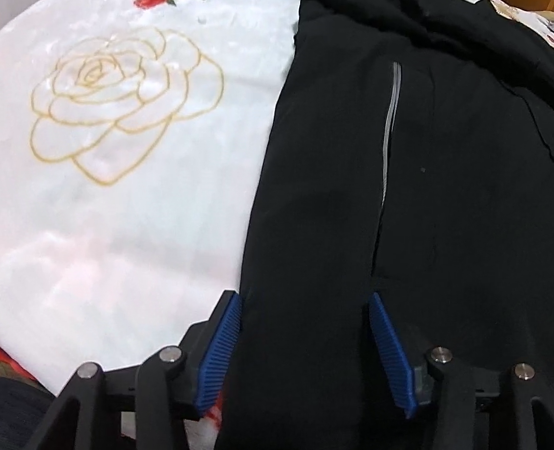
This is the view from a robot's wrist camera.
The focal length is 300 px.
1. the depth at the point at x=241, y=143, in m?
0.185 m
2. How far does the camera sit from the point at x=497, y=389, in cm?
5.7 cm
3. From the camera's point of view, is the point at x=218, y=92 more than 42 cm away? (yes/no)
No
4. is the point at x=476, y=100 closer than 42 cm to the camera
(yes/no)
Yes
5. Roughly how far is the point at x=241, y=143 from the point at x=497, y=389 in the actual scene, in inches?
7.2 in
